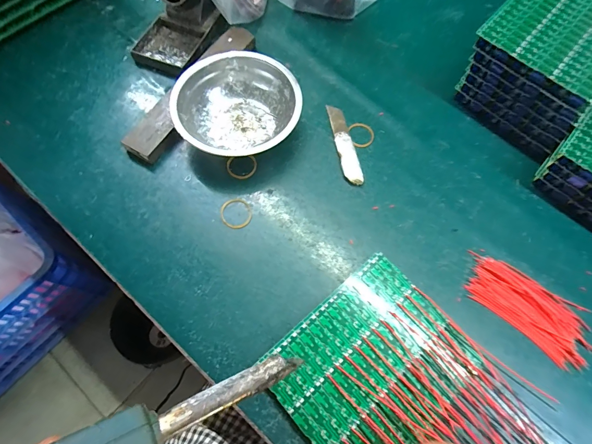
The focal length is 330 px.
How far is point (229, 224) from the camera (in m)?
0.33
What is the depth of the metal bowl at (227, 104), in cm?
35.1
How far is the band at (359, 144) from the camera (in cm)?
36.9
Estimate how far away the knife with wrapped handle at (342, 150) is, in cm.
36.3
